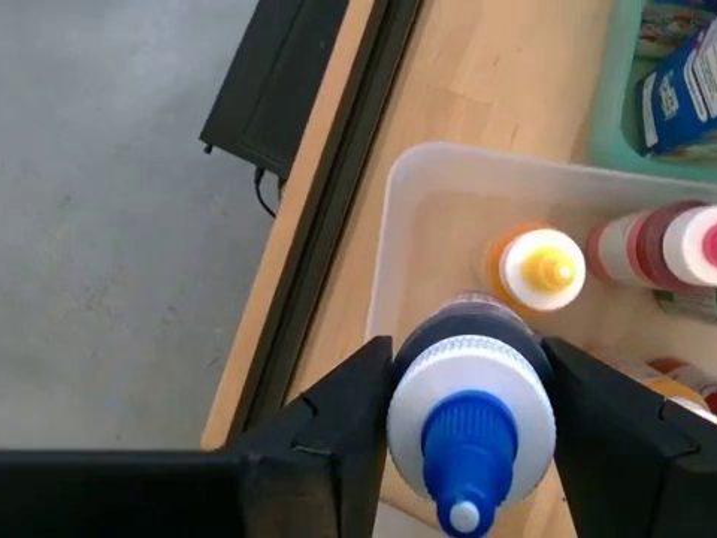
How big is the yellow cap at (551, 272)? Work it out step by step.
Real span ≈ 1.5 cm
Endpoints: (532, 253), (565, 286)
Apparent span = √((565 - 532)² + (286 - 253)²) = 47 px
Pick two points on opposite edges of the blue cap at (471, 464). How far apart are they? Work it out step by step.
Real span ≈ 1.3 cm
Endpoints: (424, 464), (511, 464)
Apparent span = 511 - 424 = 87 px
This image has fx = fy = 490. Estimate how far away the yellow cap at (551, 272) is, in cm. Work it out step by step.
Depth = focal length · real span / apparent span = 490 · 1.5 / 47 = 15.6 cm
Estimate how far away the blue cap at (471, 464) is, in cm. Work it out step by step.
Depth = focal length · real span / apparent span = 490 · 1.3 / 87 = 7.3 cm
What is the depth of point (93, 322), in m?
1.13
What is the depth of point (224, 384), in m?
0.26
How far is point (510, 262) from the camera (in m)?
0.16
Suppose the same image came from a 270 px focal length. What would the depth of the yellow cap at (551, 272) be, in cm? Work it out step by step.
Depth = focal length · real span / apparent span = 270 · 1.5 / 47 = 8.6 cm
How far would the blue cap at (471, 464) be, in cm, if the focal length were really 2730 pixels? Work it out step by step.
Depth = focal length · real span / apparent span = 2730 · 1.3 / 87 = 40.8 cm
